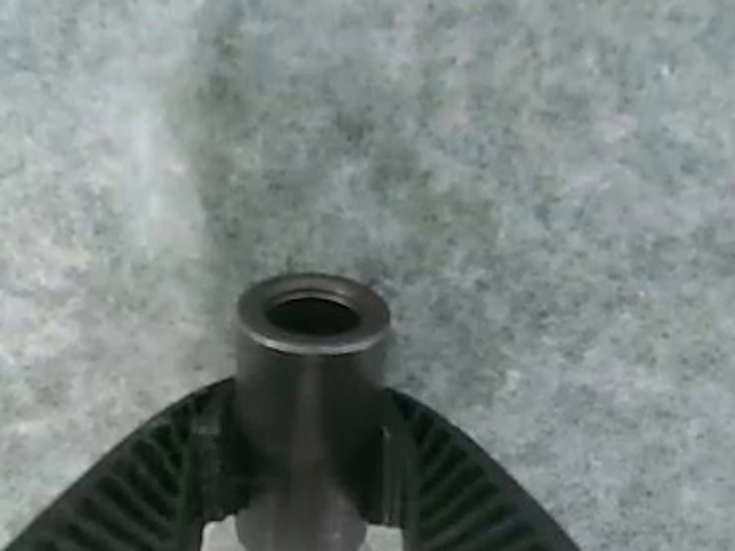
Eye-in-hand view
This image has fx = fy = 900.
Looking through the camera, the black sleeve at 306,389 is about 10.6 cm away.
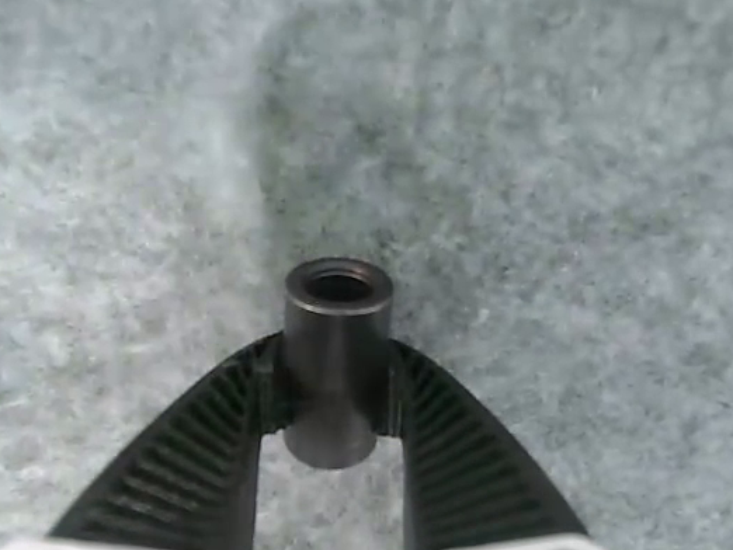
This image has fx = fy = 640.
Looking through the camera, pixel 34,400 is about 13.8 cm away.
